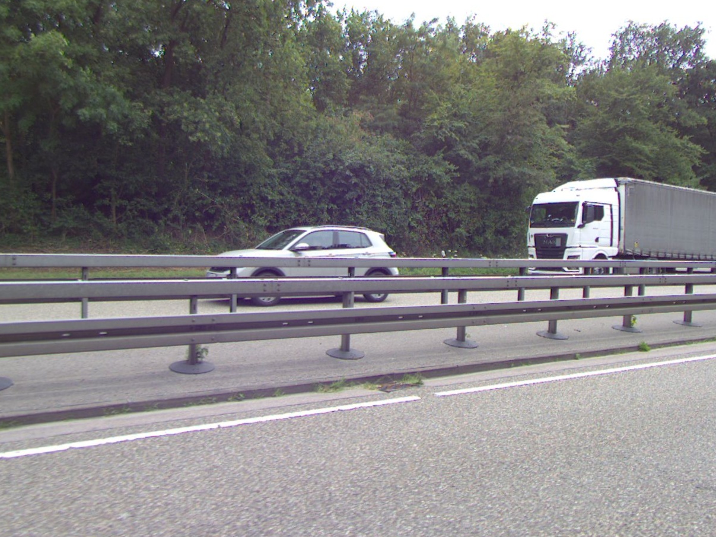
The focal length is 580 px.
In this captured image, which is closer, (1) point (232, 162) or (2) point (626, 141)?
(1) point (232, 162)

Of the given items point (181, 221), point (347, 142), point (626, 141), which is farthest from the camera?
point (626, 141)

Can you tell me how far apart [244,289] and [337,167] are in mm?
21129

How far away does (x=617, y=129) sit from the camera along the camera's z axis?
41641 millimetres

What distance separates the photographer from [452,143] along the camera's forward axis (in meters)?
31.1

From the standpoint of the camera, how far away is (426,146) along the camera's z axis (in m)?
33.0

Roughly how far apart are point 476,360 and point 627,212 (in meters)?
19.3

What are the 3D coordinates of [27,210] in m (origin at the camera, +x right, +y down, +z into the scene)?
(-11.89, -2.02, 20.44)

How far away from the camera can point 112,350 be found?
22.3 feet

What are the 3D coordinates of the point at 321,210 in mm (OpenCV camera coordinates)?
(-1667, -2559, 26627)

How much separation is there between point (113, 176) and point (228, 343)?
17.2 m

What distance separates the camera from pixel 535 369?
7.26 m

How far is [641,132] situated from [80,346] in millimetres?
43003

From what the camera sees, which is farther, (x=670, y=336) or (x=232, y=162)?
(x=232, y=162)

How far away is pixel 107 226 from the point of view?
2267 cm

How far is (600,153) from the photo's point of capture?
41398 millimetres

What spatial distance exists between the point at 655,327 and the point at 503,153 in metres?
22.7

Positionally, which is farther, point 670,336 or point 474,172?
point 474,172

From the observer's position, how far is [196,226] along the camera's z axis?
78.1 ft

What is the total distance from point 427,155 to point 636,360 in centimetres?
2328

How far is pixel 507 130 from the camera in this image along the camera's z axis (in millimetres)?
31617

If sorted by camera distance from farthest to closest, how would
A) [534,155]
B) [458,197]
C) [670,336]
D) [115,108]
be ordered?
[534,155], [458,197], [115,108], [670,336]

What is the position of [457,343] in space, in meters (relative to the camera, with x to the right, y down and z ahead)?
(1.40, 1.02, 8.36)
